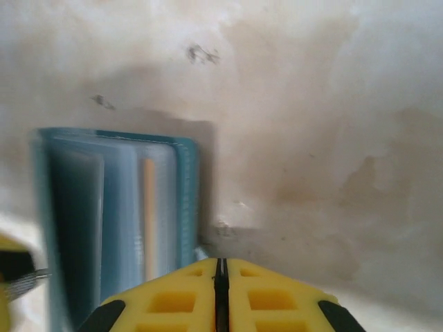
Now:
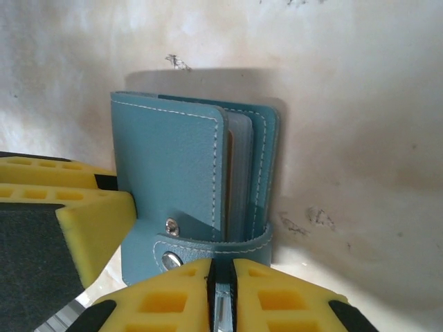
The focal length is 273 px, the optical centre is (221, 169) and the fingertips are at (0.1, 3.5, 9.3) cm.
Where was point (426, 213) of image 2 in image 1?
[298, 220]
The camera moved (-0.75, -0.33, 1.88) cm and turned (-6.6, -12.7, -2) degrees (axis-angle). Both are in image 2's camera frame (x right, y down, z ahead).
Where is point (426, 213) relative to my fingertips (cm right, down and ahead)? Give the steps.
In image 1: (298, 220)
Lens distortion: small
Without the rotation = (298, 220) rotated by (6.6, 12.7, 2) degrees = (366, 195)
Shift in x = 366 - 426 = -60 px
Pixels from centre = 366 - 221 = 145 px
Depth = (focal length * move right - pixels from centre * move ahead) / shift = (273 * (-0.75) - 145 * 1.88) / (-60) = (-204.75 - 272.6) / (-60) = -477.35 / (-60) = 8.0 cm
Right of the camera = (x - centre x) * depth / focal length = (426 - 221) * 8.0 / 273 = 6.0 cm
Down from the camera = (y - centre y) * depth / focal length = (213 - 169) * 8.0 / 273 = 1.3 cm
Offset = (right, down, depth) - fingertips = (6.0, 1.3, 8.0) - (0.1, 3.5, 9.3) = (5.9, -2.2, -1.3) cm
Would the fingertips close on that exact spot? no
